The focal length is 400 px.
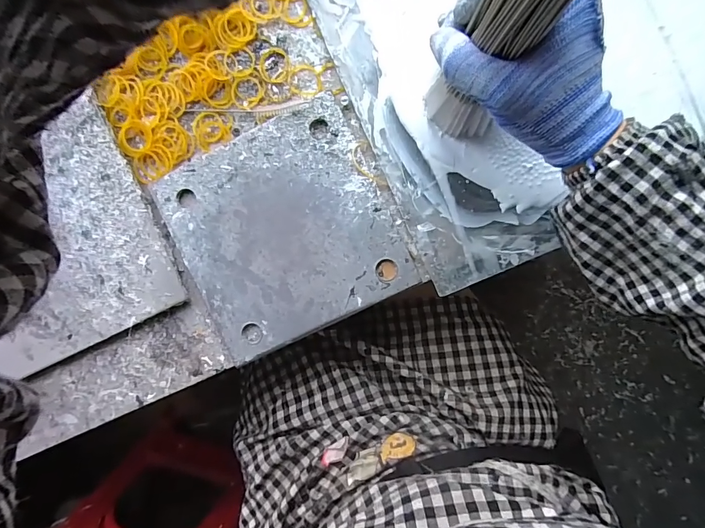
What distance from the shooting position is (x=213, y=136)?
0.370 metres

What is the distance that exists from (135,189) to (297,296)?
179 millimetres

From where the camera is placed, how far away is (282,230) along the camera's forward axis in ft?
1.205

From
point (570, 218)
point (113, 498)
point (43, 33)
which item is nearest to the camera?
point (43, 33)

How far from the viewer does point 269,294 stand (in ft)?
1.223

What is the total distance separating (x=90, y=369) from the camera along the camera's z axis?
39.4 cm

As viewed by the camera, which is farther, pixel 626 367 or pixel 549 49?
pixel 626 367

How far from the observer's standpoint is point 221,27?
0.356 meters

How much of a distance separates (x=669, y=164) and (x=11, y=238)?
31.8cm

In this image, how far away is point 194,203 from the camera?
0.373 m

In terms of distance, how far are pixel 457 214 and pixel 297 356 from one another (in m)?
0.250

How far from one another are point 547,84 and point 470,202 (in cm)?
13.2

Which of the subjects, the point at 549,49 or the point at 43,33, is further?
the point at 549,49

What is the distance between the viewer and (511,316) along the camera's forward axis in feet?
3.382

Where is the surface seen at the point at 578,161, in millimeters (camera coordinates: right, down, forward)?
(147, -67, 258)

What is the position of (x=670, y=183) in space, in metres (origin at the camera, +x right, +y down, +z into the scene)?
(0.190, -0.048, 0.236)

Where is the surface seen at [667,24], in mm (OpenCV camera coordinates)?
(257, -195, 323)

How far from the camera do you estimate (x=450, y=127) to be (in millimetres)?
329

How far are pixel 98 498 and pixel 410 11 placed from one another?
3.274 feet

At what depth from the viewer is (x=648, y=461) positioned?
1.008 meters

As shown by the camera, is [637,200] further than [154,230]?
No

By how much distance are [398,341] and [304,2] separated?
35.6cm

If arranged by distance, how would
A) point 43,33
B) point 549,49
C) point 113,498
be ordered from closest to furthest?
point 43,33, point 549,49, point 113,498
